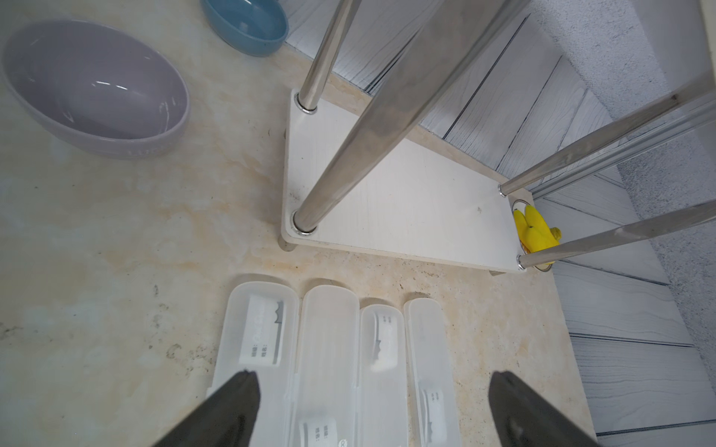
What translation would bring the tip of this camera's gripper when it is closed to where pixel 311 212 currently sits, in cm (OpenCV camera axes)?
(-5.4, -7.2, 14.8)

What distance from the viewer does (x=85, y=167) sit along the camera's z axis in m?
0.236

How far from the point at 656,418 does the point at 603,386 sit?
9.6 cm

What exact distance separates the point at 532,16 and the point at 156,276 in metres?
0.661

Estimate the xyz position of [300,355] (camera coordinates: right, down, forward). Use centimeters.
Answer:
(-7.5, 12.7, 28.6)

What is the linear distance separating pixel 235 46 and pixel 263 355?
1.284 ft

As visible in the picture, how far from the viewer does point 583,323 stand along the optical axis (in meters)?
0.700

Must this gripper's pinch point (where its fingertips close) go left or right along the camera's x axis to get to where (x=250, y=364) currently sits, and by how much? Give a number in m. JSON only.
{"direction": "left", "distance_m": 0.120}

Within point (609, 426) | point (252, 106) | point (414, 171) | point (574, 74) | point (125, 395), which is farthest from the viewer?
point (609, 426)

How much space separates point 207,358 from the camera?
24.3 cm

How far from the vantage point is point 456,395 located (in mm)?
401

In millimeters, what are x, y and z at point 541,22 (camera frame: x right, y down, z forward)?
(308, -355, 442)

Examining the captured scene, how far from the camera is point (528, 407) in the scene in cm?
7.1

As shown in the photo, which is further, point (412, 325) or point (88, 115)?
point (412, 325)

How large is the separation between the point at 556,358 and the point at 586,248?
0.332 m

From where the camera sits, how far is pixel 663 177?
2.089 ft

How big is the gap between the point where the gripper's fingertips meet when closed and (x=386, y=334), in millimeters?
266

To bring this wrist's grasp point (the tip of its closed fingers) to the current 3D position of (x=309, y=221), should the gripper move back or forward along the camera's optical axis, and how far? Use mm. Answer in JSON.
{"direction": "forward", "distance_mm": 159}

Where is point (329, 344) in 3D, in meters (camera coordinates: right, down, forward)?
(-0.045, 0.122, 0.303)

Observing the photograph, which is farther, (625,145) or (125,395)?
(625,145)

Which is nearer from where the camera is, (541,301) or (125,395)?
(125,395)

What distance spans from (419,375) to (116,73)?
480mm

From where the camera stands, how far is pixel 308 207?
0.242m

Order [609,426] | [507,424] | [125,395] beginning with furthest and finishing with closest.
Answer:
[609,426]
[125,395]
[507,424]

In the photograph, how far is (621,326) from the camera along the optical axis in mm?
642

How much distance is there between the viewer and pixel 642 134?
661mm

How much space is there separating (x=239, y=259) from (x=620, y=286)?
899mm
